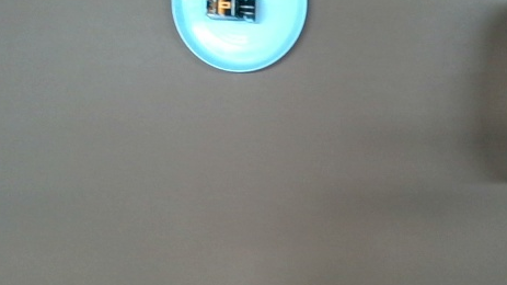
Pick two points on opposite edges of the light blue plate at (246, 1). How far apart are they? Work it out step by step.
Real size ~ 18.6 cm
Opposite edges: (172, 1), (307, 1)
Size in pixels = 307 - 172 = 135 px
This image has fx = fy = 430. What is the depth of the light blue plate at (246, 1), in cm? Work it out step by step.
Depth = focal length * real size / size in pixels = 430 * 18.6 / 135 = 59.2 cm
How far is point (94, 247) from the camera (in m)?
0.67
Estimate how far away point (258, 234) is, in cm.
66.0
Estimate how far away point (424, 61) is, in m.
0.60
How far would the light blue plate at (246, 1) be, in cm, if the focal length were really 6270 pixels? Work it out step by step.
Depth = focal length * real size / size in pixels = 6270 * 18.6 / 135 = 863.9 cm
